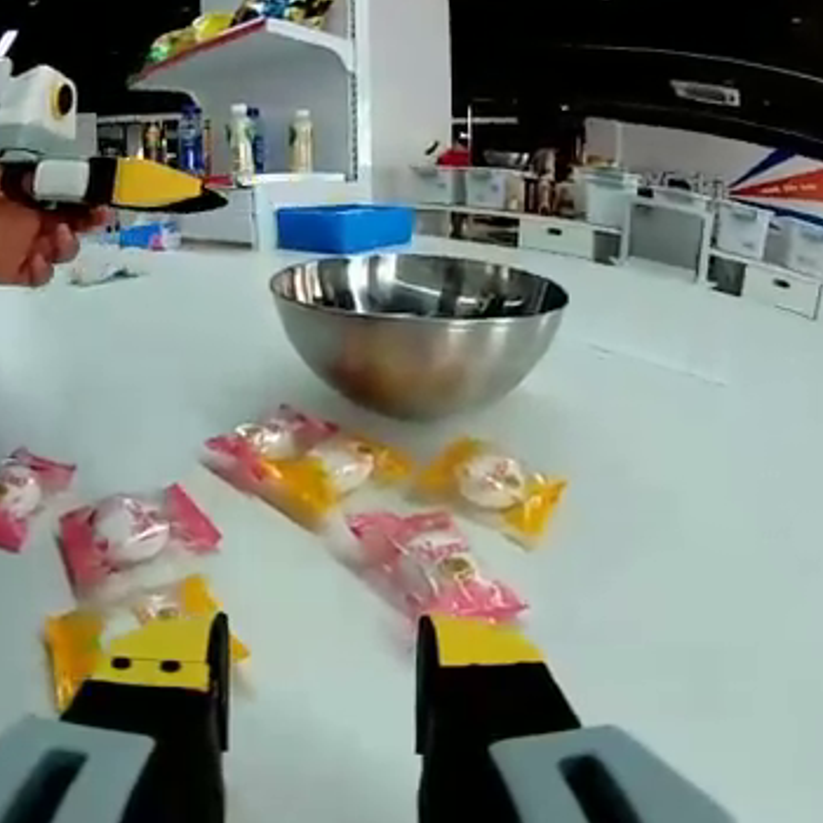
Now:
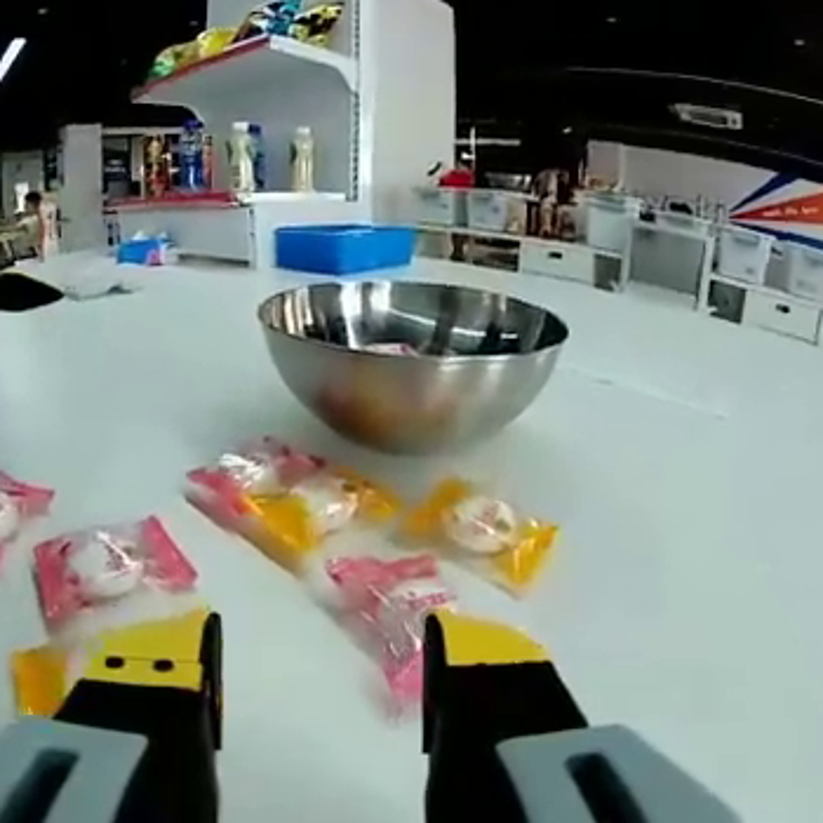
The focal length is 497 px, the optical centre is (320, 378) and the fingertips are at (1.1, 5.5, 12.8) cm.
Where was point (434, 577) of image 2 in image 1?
[449, 530]
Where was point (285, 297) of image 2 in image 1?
[294, 271]
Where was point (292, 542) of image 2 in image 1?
[312, 500]
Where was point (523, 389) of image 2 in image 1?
[526, 352]
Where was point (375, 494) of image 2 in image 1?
[388, 456]
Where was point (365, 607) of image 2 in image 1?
[385, 559]
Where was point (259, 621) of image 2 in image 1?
[279, 580]
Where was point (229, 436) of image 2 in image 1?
[245, 406]
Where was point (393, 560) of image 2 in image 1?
[409, 516]
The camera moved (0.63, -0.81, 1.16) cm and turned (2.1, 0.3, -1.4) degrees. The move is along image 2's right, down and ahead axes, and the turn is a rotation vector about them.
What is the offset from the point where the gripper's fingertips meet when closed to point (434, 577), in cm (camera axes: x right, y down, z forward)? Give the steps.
Same point in image 1: (449, 530)
Lens distortion: too large to triangulate
Depth ≈ 19.5 cm
Right of the camera ≈ 4.8 cm
Down from the camera ≈ 8.5 cm
Offset = (right, down, depth) − fingertips = (4.8, 8.5, 19.5) − (1.1, 5.5, 12.8) = (3.7, 3.0, 6.7) cm
Between the fingers? no
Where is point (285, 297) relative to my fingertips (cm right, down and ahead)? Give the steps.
Same point in image 1: (294, 271)
Lens distortion: small
Without the rotation = (294, 271) rotated by (-2.1, -0.3, 1.4) degrees = (294, 289)
Shift in x = 294 − 285 = 9 px, too small to triangulate
Depth ≈ 35.4 cm
Right of the camera = (x − centre x) × depth / focal length = (285 − 320) × 35.4 / 497 = -2.5 cm
Down from the camera = (y − centre y) × depth / focal length = (297 − 378) × 35.4 / 497 = -5.8 cm
Offset = (right, down, depth) − fingertips = (-2.5, -5.8, 35.4) − (1.1, 5.5, 12.8) = (-3.6, -11.3, 22.6) cm
Between the fingers? no
